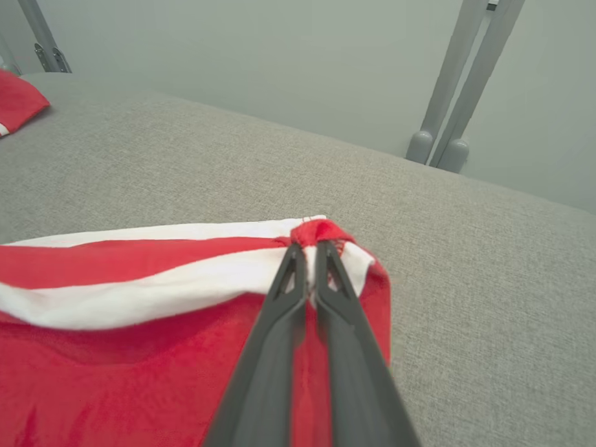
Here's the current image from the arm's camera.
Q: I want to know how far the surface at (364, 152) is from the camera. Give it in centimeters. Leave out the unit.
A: 34.7
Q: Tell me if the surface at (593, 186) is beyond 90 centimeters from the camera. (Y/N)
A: N
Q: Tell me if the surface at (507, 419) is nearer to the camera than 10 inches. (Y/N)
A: Y
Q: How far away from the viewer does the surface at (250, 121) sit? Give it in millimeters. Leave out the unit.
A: 377
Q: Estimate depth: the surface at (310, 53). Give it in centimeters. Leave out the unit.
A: 59.1
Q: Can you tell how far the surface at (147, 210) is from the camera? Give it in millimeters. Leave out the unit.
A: 262
